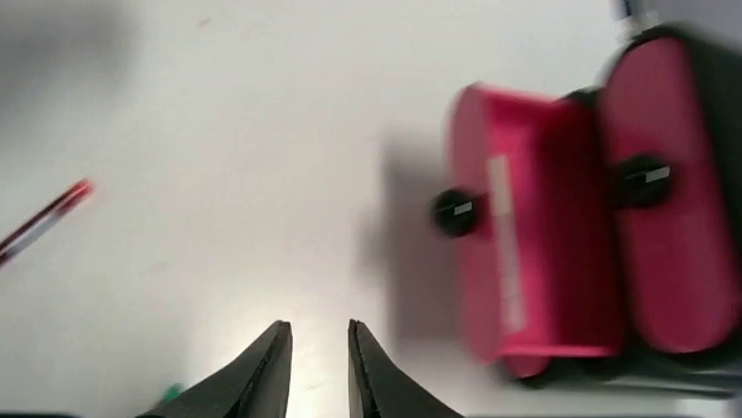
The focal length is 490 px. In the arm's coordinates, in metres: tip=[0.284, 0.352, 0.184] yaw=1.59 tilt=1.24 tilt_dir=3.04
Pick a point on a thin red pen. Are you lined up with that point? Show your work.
Thin red pen: pixel (76, 195)
Going straight down, the gripper lands at: (236, 391)
Offset right in the picture ≈ -0.108 m
Offset up in the picture ≈ 0.113 m
Picture right, in the arm's axes = (cos(yaw), sin(yaw)) = (cos(1.59), sin(1.59)) = (-0.019, 1.000)
Picture up, in the arm's axes = (-sin(yaw), cos(yaw)) = (-1.000, -0.019)
Move = offset right · picture right + offset up · picture up = -0.108 · (-0.019, 1.000) + 0.113 · (-1.000, -0.019) = (-0.111, -0.110) m
New position = tip + move = (0.284, 0.352) + (-0.111, -0.110) = (0.173, 0.242) m
Length of the move = √((-0.111)² + (-0.110)²) = 0.156 m
Lined up (within 0.02 m)? 0.156 ≥ 0.02, so no
